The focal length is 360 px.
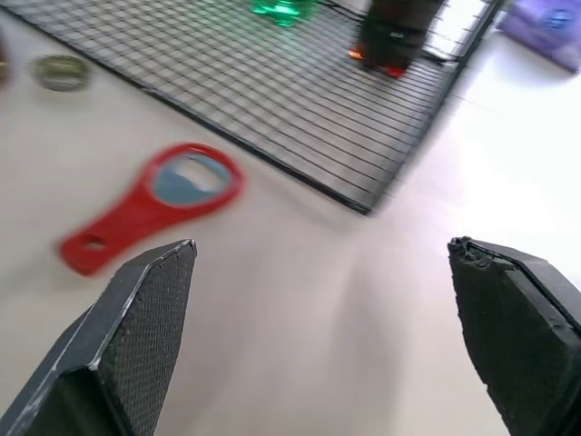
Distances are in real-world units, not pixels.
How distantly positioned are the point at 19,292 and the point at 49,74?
0.14 meters

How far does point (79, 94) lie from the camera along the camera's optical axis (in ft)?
0.64

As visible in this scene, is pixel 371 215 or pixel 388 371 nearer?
pixel 388 371

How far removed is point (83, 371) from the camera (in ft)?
0.18

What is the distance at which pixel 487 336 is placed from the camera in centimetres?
8.0

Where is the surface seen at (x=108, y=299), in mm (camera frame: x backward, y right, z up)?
(-66, -33, -15)

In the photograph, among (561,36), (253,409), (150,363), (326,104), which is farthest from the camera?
(561,36)

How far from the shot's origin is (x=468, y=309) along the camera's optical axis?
0.286 ft

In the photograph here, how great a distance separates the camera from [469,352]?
87 millimetres

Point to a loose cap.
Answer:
[61,72]

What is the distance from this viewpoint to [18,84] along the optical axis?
0.622 feet

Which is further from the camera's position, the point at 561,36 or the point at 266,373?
the point at 561,36

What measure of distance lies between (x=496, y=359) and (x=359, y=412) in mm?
61

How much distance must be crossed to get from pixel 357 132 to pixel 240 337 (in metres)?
0.17

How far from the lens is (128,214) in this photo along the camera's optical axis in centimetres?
15.0

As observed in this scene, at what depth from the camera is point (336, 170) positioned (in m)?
0.21

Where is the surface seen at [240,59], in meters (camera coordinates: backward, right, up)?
(-0.274, -0.035, 0.121)

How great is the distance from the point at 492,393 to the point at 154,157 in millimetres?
165
